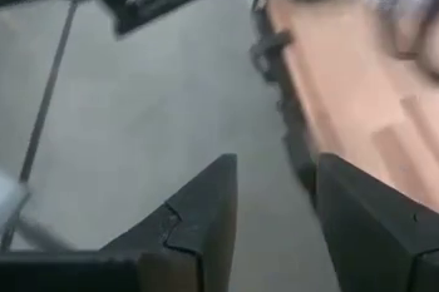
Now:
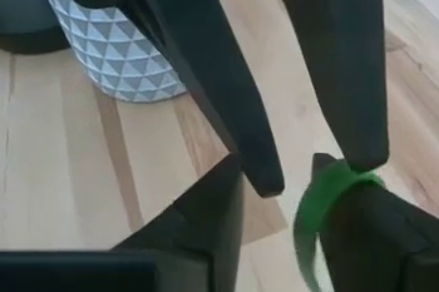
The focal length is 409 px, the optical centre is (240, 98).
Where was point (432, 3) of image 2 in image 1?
out of view
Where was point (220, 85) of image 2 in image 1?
moved
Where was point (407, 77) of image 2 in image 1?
out of view
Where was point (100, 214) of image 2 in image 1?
[405, 76]
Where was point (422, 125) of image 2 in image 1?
out of view
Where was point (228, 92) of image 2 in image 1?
moved
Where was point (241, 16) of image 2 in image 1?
out of view
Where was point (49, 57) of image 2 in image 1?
out of view
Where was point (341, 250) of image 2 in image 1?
on the gripper
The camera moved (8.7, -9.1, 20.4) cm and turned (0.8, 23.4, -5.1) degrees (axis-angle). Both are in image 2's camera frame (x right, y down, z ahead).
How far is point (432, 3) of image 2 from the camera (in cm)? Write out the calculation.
In image 1: out of view, so can't triangulate
Depth by eye ≈ 40.9 cm
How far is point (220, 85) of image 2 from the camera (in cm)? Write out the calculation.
In image 1: it moved, so can't triangulate
Depth by eye ≈ 6.9 cm
